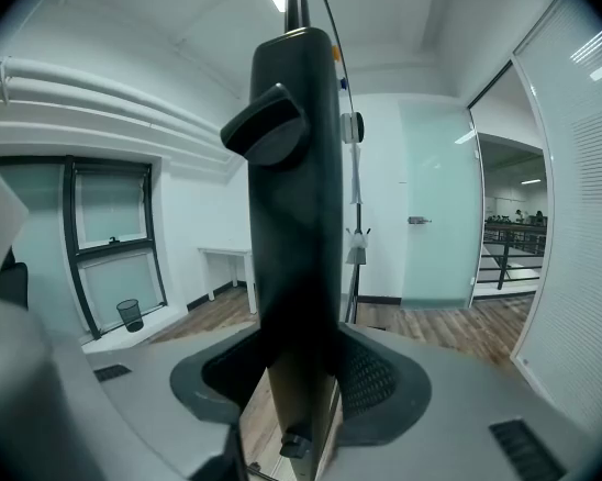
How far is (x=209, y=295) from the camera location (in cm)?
206.2

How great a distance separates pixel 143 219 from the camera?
4.867 feet

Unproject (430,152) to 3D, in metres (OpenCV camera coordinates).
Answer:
(1.412, -0.965, 1.426)

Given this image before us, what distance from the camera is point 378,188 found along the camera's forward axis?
1695mm

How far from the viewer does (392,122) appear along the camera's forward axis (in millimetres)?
1513

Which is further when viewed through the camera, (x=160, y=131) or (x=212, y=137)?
(x=212, y=137)

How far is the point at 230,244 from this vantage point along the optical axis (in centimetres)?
204.2

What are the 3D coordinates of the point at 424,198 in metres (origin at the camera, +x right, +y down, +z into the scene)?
(1.332, -0.456, 1.529)

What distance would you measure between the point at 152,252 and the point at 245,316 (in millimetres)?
1377

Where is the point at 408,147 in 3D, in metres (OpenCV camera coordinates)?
(1.179, -1.019, 1.507)

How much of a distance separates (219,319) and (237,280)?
94.4 cm

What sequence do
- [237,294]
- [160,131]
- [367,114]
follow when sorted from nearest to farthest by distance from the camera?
[160,131]
[367,114]
[237,294]

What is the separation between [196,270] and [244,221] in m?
0.956

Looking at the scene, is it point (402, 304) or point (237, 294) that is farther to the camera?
point (237, 294)

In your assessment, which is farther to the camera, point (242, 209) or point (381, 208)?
point (242, 209)

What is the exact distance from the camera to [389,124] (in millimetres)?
1530

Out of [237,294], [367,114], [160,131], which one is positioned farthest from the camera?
[237,294]

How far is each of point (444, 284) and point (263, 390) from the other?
2.101 meters

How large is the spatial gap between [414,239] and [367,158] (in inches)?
41.03

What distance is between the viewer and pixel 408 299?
1732 millimetres

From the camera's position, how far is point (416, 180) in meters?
1.533

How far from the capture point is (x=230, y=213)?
95.10 inches

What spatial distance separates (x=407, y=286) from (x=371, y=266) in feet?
1.599
